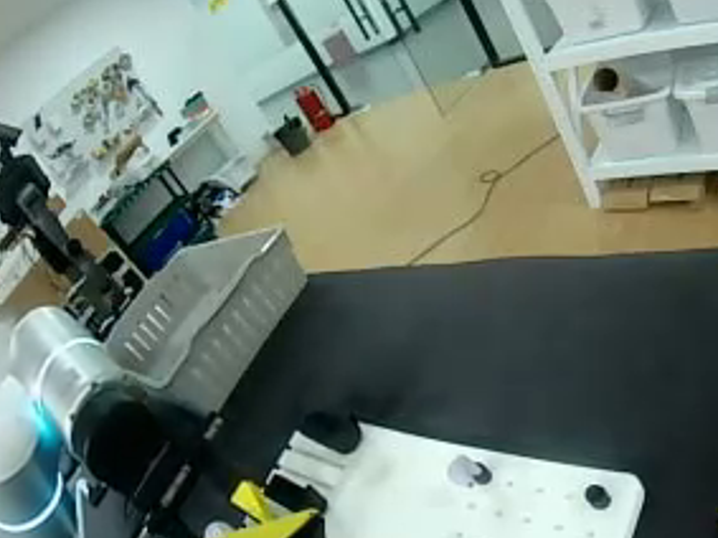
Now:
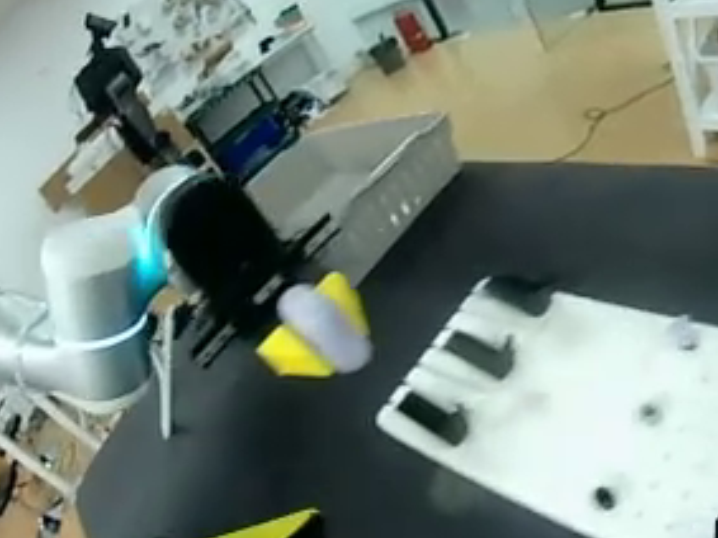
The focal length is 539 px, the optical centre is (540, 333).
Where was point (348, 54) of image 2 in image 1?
[255, 138]
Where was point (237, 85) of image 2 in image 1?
[147, 181]
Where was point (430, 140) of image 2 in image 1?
[268, 261]
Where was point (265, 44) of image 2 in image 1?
[173, 136]
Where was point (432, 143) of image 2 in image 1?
[271, 263]
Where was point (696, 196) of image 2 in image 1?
[511, 296]
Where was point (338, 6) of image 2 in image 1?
[242, 90]
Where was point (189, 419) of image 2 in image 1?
out of view
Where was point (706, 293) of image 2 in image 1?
[510, 412]
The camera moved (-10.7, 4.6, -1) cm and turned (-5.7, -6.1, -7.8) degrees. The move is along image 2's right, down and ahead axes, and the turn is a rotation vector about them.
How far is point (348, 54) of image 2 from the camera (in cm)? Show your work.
Same point in image 1: (255, 138)
Lens distortion: too large to triangulate
Estimated depth: about 406.4 cm
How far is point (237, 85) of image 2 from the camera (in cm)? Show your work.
Same point in image 1: (147, 181)
Lens distortion: too large to triangulate
Estimated depth: about 311.6 cm
